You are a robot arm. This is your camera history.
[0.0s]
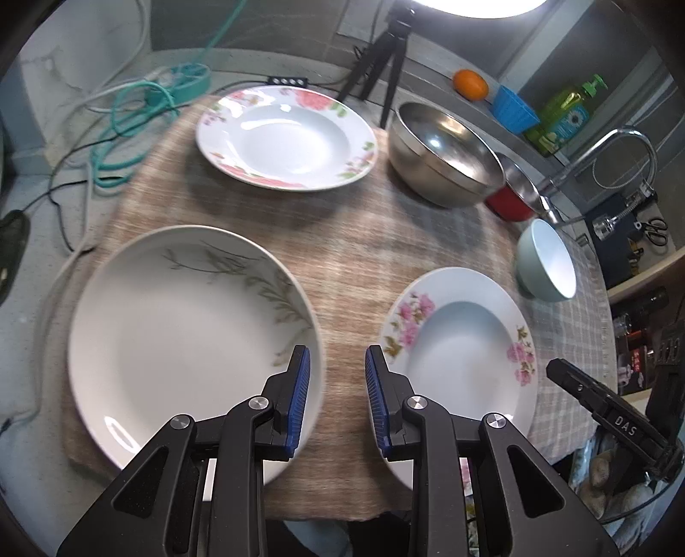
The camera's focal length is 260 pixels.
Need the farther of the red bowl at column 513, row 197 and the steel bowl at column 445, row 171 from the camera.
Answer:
The red bowl.
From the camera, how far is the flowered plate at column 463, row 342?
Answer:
Approximately 0.220 m.
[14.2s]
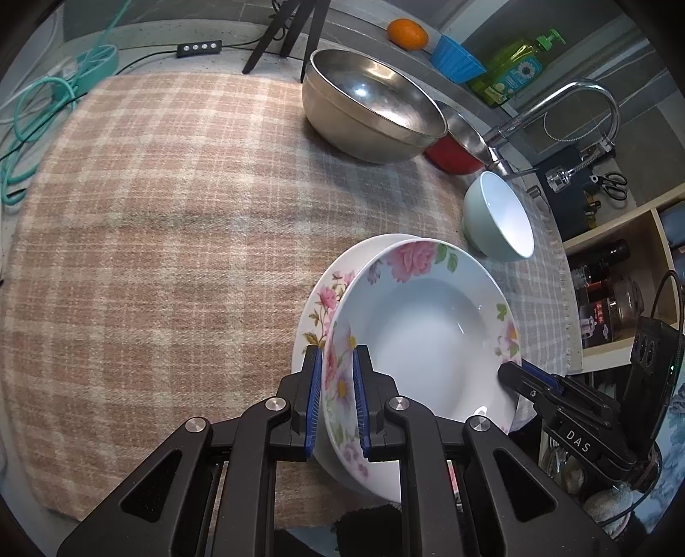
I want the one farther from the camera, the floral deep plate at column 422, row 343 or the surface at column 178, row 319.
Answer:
The floral deep plate at column 422, row 343.
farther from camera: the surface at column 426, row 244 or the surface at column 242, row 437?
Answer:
The surface at column 426, row 244.
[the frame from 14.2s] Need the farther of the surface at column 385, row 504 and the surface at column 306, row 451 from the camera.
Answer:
The surface at column 385, row 504.
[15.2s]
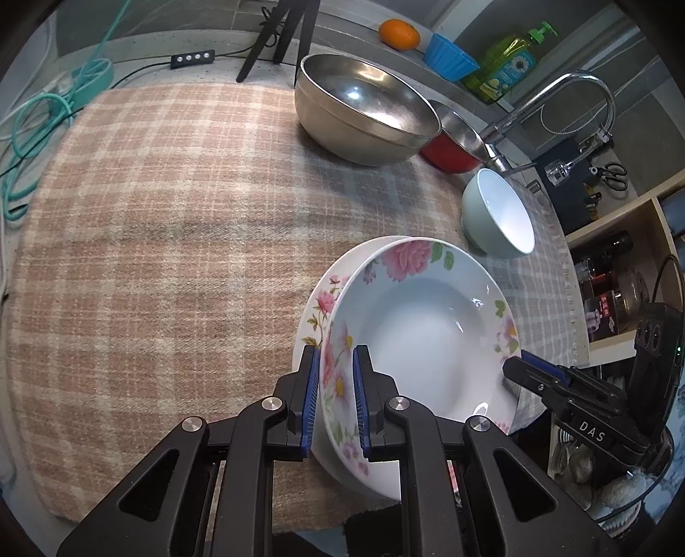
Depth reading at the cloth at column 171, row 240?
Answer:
Approximately 0.153 m.
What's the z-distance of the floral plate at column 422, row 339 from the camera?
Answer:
Approximately 0.181 m.
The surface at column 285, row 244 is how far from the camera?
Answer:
Approximately 0.188 m.
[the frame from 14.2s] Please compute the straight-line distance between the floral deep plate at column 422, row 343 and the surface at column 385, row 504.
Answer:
Approximately 0.142 m.
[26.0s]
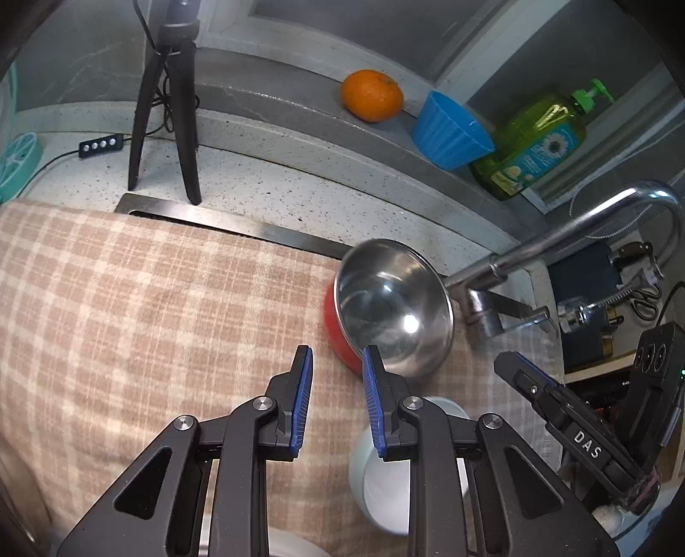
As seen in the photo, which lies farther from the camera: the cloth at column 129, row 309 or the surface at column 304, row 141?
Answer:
The surface at column 304, row 141.
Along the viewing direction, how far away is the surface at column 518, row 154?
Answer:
Approximately 0.273 m.
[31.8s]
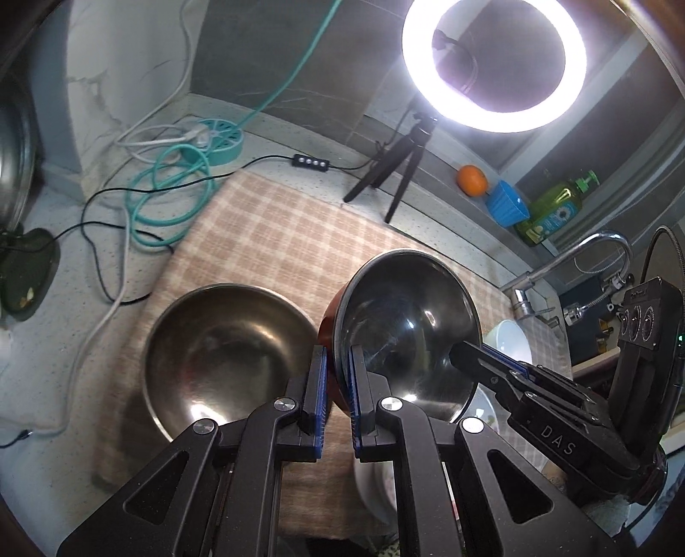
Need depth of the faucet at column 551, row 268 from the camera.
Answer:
Approximately 0.395 m.
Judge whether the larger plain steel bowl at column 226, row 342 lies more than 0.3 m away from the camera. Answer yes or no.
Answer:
No.
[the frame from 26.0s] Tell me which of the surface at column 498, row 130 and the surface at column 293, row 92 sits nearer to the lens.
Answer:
The surface at column 293, row 92.
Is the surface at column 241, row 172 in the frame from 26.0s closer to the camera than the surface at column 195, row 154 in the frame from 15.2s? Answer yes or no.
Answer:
No.
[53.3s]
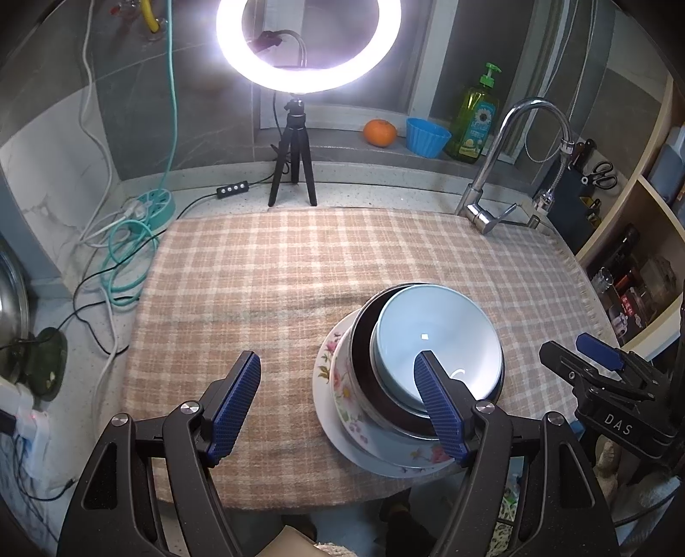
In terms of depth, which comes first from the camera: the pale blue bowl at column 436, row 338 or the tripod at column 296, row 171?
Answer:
The pale blue bowl.
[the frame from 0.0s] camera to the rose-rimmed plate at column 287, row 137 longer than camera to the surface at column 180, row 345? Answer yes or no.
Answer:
Yes.
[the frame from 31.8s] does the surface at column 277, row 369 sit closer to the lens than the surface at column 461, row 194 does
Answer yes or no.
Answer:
Yes.
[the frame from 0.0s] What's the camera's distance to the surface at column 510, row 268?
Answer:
Approximately 0.286 m.
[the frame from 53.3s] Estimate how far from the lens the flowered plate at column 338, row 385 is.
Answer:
Approximately 0.227 m.
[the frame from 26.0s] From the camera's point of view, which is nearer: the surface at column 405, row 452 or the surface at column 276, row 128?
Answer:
The surface at column 405, row 452.
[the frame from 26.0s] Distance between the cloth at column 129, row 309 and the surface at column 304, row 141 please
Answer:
Approximately 0.250 m.
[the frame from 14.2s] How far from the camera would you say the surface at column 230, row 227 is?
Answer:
Approximately 0.168 m.
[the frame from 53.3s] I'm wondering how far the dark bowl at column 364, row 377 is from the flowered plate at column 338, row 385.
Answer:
Approximately 0.052 m.
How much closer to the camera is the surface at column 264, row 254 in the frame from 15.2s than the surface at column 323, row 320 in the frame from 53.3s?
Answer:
0.142 m.
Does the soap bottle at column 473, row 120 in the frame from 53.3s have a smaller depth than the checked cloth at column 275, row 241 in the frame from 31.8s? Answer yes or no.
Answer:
No.
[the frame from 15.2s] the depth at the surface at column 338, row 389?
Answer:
Approximately 0.128 m.
